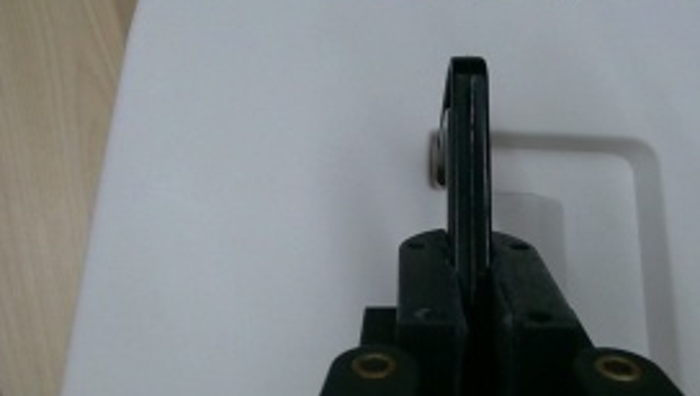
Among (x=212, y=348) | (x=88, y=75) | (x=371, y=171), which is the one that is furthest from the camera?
(x=88, y=75)

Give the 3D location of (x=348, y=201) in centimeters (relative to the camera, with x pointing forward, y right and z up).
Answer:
(13.0, 0.0, -0.1)

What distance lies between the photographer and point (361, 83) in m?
0.145

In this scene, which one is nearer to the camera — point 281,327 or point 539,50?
point 281,327

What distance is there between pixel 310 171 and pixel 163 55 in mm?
51

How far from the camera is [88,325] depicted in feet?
0.386

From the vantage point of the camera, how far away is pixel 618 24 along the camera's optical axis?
150mm

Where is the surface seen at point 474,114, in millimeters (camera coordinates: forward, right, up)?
(104, 23, 16)

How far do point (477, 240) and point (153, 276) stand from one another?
0.230ft

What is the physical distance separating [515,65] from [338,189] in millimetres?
59

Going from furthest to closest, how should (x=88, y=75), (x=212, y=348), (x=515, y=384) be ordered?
(x=88, y=75), (x=212, y=348), (x=515, y=384)

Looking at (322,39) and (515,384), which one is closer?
(515,384)

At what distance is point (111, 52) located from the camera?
0.335 metres

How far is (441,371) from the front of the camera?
0.240 ft

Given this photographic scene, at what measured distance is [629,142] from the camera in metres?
0.136

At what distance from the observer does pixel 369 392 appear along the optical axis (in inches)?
2.53

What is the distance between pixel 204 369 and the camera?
11.2 centimetres

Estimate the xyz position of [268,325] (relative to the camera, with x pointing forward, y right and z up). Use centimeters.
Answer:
(11.6, -1.6, -2.6)

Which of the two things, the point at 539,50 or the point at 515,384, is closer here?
the point at 515,384

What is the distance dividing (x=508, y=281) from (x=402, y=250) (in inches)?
0.85

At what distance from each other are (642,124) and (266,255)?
0.098 m

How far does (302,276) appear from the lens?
121mm

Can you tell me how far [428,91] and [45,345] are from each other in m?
0.228
